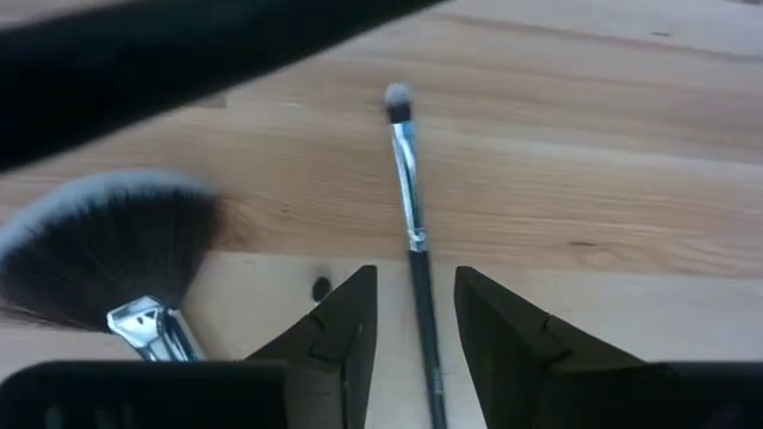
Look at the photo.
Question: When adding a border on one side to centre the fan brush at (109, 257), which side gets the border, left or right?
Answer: left

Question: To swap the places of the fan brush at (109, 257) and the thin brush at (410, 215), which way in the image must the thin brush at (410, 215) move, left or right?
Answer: left

